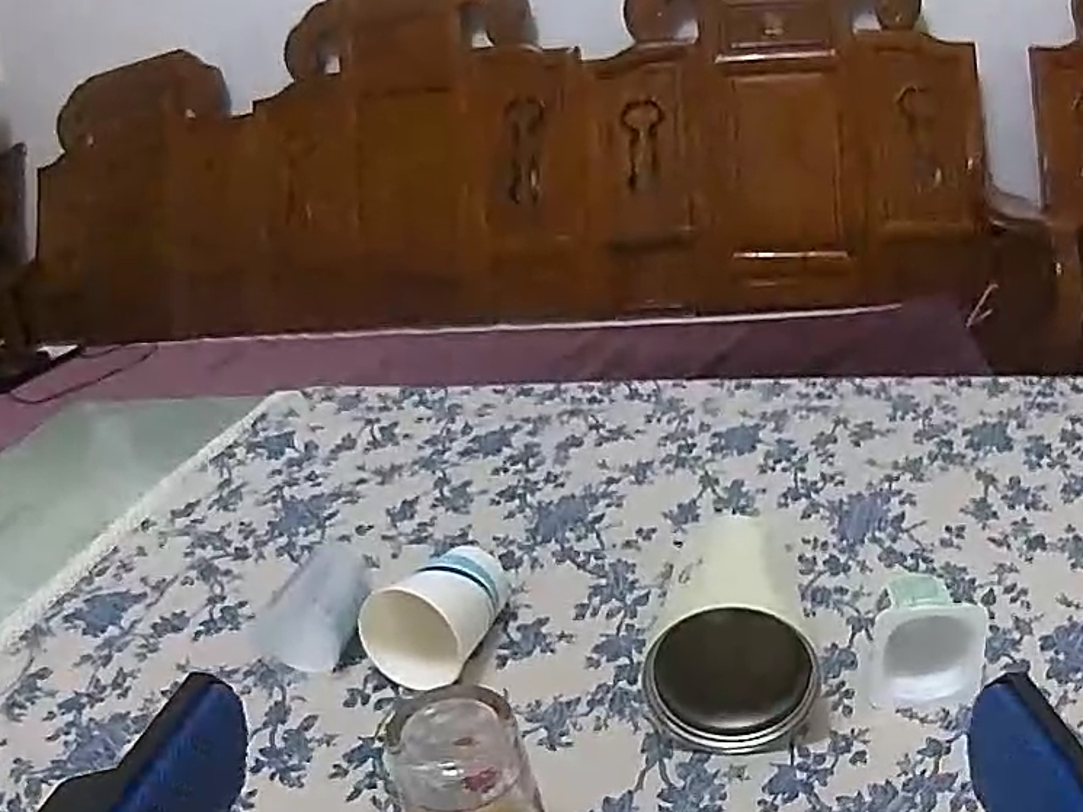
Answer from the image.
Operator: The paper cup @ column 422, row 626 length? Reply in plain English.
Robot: Roughly 98 millimeters.
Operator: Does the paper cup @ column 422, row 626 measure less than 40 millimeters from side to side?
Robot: no
